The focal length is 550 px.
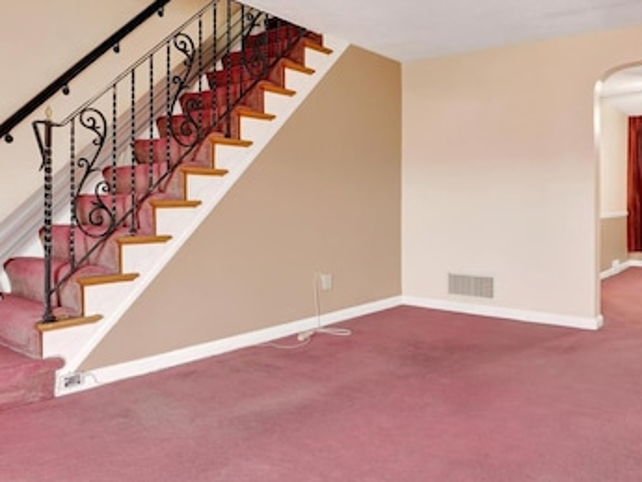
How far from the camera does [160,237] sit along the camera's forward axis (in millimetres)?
3585

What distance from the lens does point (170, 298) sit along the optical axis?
3.69 metres

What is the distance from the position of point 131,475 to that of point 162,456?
0.17 m

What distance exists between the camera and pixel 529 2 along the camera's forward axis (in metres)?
3.60

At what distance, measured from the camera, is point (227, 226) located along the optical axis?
398 cm

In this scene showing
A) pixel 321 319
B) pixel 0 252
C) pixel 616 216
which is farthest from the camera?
pixel 616 216

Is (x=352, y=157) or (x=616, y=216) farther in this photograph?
(x=616, y=216)

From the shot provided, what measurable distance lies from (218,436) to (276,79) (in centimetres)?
280

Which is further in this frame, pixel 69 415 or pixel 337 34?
pixel 337 34

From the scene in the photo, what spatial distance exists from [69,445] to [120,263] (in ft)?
3.92

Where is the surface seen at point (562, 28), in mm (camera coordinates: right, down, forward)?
(1933, -1694, 4158)

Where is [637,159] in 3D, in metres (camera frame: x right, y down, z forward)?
(5.09, -1.32, 8.37)

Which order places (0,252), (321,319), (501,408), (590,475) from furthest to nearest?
1. (321,319)
2. (0,252)
3. (501,408)
4. (590,475)

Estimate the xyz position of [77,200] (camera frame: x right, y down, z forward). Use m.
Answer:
(-1.69, -0.30, 4.05)

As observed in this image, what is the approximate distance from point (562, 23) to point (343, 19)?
5.55 feet

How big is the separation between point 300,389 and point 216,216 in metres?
1.37

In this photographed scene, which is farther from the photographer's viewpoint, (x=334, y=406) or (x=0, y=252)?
(x=0, y=252)

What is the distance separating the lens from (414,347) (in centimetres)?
402

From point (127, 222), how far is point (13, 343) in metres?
0.99

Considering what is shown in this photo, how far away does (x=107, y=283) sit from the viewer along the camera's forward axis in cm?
340

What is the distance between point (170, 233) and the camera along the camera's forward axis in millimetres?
3691

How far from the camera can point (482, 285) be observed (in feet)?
16.4

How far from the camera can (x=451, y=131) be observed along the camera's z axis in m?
5.19
